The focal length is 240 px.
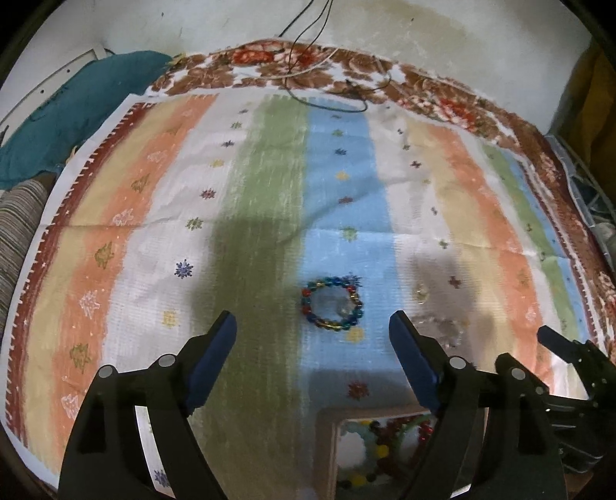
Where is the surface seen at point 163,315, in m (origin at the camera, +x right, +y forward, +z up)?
(-0.152, 0.202, -0.064)

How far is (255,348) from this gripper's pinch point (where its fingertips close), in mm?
105

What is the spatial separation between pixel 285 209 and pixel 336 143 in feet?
0.590

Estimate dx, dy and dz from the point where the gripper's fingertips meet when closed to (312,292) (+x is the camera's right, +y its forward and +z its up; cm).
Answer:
(0.1, 11.3, -0.6)

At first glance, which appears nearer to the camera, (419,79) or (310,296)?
(310,296)

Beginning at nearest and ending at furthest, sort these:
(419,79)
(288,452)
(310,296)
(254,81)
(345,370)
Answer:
1. (288,452)
2. (345,370)
3. (310,296)
4. (254,81)
5. (419,79)

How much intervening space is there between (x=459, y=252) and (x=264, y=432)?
32.6 centimetres

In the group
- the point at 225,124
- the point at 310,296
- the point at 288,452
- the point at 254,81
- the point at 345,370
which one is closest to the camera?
the point at 288,452

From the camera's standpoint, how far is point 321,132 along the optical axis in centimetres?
39.3

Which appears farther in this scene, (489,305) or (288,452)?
(489,305)

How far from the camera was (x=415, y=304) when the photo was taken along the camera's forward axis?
0.814ft

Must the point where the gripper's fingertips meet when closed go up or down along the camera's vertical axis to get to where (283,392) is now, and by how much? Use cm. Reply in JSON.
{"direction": "down", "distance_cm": 9.0}

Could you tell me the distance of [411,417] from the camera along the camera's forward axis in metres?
0.177

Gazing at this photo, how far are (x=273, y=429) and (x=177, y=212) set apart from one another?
10.69 inches

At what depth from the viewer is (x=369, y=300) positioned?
0.247 meters

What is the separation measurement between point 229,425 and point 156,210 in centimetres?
27.1

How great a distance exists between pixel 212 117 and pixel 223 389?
46.5cm

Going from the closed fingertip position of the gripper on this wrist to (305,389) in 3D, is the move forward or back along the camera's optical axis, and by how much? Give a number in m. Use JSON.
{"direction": "forward", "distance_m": 0.061}

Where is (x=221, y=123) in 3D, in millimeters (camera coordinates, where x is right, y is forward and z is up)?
(-171, 378, 247)

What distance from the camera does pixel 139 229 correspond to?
9.69 inches

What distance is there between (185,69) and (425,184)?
2.485 feet

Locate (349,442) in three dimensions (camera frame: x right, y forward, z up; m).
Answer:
(0.034, 0.165, -0.173)

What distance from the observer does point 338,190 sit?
32.4 cm

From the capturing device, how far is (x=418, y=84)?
1.859 ft

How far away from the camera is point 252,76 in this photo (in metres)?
0.498

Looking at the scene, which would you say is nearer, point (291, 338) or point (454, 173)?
point (291, 338)

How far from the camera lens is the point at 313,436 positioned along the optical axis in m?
0.167
